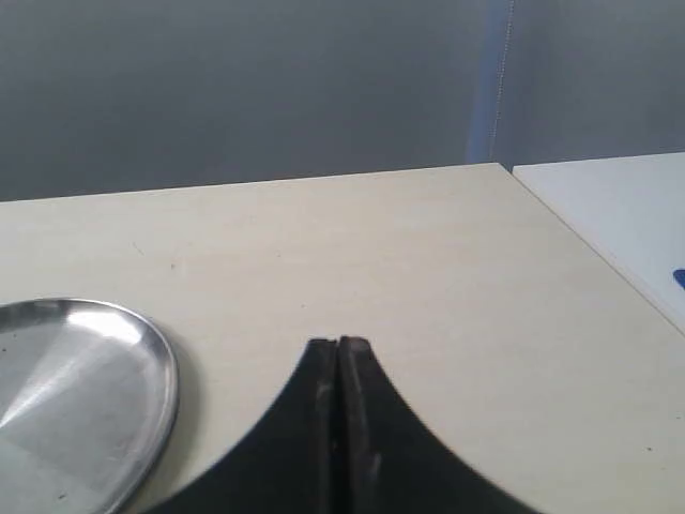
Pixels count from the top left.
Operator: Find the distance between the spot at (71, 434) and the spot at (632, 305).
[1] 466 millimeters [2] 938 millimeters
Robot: 1
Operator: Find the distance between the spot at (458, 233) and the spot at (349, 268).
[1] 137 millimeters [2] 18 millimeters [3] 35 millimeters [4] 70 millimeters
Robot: 1
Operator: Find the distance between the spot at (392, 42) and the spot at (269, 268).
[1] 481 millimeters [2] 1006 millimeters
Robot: 1
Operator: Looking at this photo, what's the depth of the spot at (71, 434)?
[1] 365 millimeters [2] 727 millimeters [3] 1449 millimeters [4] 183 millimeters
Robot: 1
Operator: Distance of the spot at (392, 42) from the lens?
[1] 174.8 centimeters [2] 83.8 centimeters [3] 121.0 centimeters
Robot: 2
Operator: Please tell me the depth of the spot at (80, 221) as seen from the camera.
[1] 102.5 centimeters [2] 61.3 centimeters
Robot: 2
